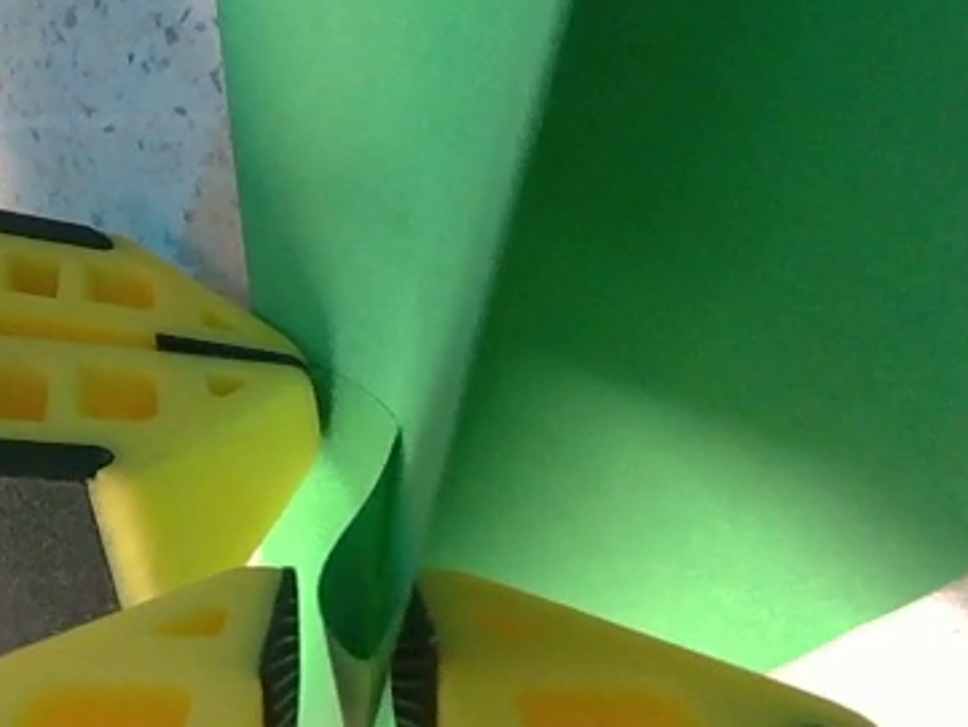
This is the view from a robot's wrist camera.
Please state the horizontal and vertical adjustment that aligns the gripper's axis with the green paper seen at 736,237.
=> Right by 3.7 cm / up by 2.8 cm.
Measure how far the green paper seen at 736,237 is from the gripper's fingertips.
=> 5.0 cm.
